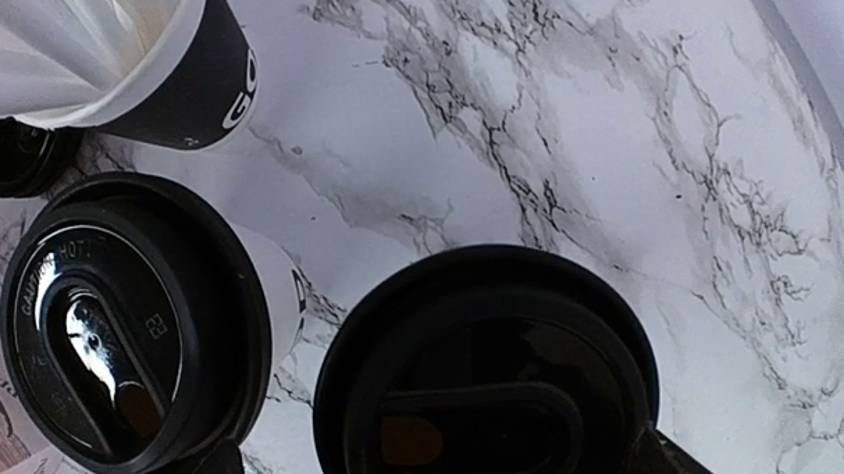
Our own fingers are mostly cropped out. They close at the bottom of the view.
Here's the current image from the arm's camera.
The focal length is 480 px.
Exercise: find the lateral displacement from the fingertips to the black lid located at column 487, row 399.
1.1 cm right
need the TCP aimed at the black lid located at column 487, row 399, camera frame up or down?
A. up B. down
A. up
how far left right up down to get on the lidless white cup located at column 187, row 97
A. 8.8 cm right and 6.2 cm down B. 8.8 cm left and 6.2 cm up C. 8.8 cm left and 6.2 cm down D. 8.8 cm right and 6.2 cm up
B. 8.8 cm left and 6.2 cm up
